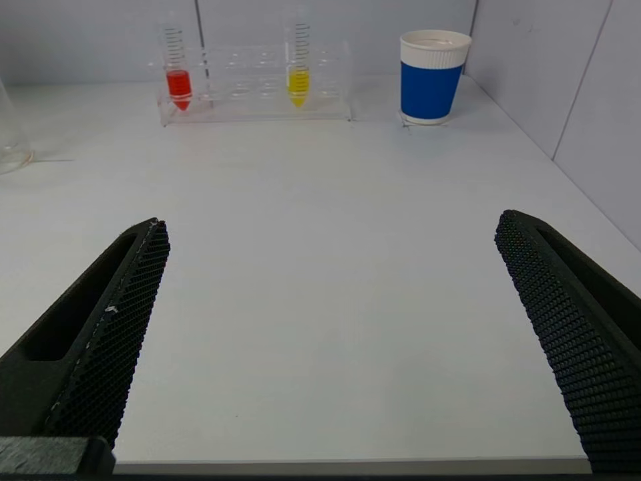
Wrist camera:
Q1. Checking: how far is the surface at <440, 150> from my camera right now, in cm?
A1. Close to 47 cm.

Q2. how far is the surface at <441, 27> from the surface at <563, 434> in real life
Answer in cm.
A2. Looks like 59 cm.

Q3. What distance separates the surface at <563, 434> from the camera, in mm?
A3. About 222 mm.

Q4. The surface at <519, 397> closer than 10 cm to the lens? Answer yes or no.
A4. no

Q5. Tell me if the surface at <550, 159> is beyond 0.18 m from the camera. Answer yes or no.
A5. yes

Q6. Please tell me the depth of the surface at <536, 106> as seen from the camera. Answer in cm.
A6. The depth is 48 cm.

